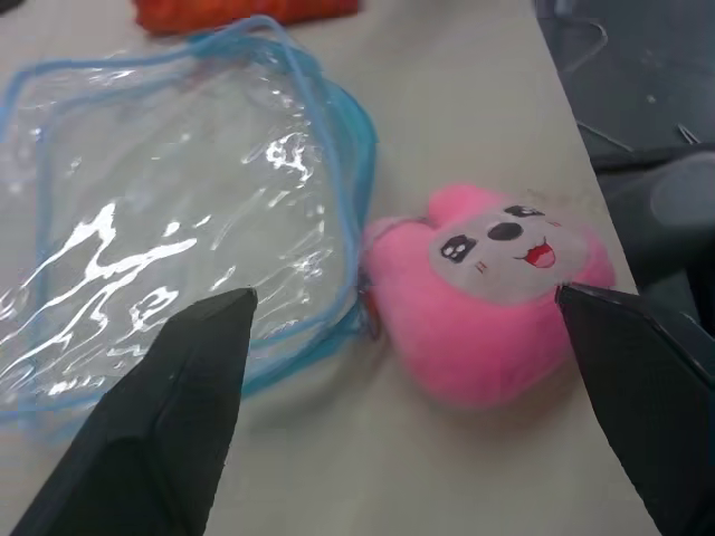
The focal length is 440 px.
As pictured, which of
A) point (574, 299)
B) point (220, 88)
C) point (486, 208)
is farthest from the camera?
point (220, 88)

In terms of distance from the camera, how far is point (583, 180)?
0.23 meters

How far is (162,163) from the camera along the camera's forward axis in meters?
0.28

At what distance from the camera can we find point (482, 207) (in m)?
0.17

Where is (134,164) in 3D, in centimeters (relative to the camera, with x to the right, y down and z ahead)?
(-14.1, -6.8, 28.0)

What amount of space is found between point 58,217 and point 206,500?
263 millimetres

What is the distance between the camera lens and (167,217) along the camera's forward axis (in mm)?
254

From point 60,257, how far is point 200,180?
0.09 meters

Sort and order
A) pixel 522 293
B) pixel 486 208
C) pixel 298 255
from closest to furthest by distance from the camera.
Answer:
pixel 522 293
pixel 486 208
pixel 298 255

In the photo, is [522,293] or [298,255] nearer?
[522,293]

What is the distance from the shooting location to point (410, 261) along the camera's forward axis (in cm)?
16.0

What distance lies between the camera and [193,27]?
0.34 meters

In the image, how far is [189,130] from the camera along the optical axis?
28.7cm

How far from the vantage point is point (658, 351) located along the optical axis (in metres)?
0.07

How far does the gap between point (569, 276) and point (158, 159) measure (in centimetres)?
25.2

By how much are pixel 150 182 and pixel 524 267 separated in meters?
0.23

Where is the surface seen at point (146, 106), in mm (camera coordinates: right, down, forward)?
(-146, -115, 305)

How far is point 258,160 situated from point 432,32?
155 mm

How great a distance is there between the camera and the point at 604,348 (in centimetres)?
8.2

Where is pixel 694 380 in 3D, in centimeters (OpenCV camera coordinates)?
(4.7, 1.5, 6.1)

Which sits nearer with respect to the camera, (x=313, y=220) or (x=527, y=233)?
(x=527, y=233)

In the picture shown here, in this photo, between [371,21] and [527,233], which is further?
[371,21]

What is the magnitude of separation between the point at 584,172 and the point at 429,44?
0.14m
